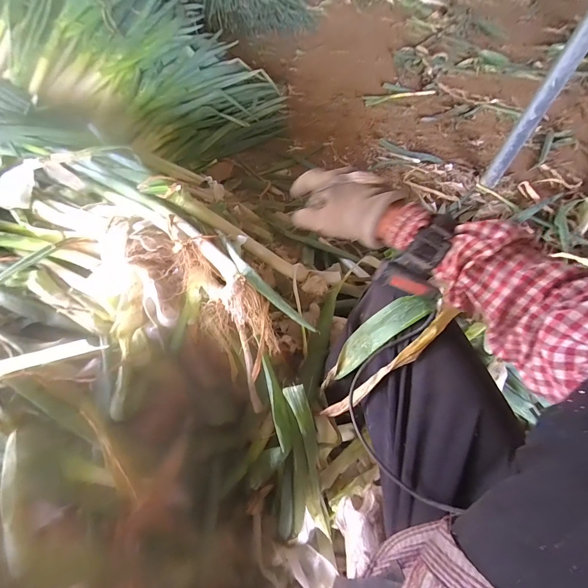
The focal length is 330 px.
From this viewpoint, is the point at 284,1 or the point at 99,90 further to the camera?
the point at 284,1

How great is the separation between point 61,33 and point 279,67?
105.4 centimetres

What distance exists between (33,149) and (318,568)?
1.172 metres

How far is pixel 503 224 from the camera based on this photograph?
0.307 metres

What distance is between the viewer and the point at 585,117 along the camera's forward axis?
168.2cm

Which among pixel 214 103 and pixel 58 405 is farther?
pixel 214 103

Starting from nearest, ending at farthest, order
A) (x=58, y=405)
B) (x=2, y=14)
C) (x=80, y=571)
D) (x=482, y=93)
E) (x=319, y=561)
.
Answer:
(x=80, y=571)
(x=58, y=405)
(x=319, y=561)
(x=2, y=14)
(x=482, y=93)

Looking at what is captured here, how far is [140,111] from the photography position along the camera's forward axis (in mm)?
1101

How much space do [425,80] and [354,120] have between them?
655mm

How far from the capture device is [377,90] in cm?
173.2

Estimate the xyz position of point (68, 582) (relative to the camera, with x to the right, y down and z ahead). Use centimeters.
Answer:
(-27.5, 35.1, 39.8)

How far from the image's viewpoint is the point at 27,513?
425 mm

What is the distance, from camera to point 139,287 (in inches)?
23.17

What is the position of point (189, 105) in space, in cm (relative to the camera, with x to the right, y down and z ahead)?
(-40.3, -72.7, 125.9)

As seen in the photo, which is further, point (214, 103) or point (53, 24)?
point (214, 103)

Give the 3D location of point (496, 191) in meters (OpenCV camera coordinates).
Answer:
(0.769, -0.388, 1.239)

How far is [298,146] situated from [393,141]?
0.425 m

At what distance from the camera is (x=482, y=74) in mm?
1958

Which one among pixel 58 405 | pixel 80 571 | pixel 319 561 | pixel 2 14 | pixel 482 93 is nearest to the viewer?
pixel 80 571

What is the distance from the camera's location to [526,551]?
0.181 m

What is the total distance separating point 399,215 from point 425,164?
3.926 feet

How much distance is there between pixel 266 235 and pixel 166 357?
45.1cm

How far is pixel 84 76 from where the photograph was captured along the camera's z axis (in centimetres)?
104.1
